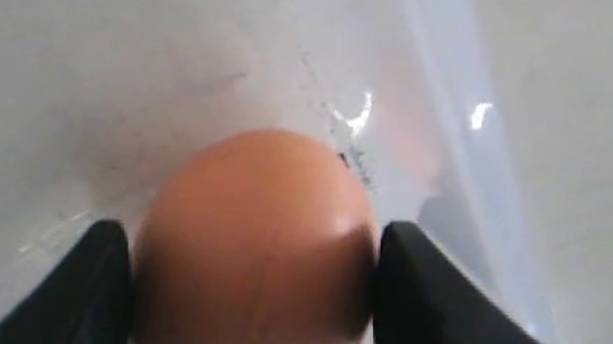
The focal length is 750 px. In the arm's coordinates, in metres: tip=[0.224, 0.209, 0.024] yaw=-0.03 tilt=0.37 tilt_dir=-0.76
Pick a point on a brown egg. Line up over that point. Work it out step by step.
Brown egg: at (252, 257)
Spot straight below the gripper: (255, 274)
Offset right in the picture ≈ -0.002 m
Offset up in the picture ≈ 0.011 m
Picture right, in the arm's axes = (cos(yaw), sin(yaw)) = (cos(-0.03), sin(-0.03)) = (1.000, -0.030)
Picture up, in the arm's axes = (-sin(yaw), cos(yaw)) = (0.030, 1.000)
Move = offset right × picture right + offset up × picture up = -0.002 × (1.000, -0.030) + 0.011 × (0.030, 1.000) = (-0.002, 0.011) m
Goal = tip + move = (0.224, 0.209) + (-0.002, 0.011) = (0.222, 0.220) m
Distance to move = √((-0.002)² + 0.011²) = 0.011 m
Lined up before the move (within 0.02 m)? 0.011 < 0.02, so yes
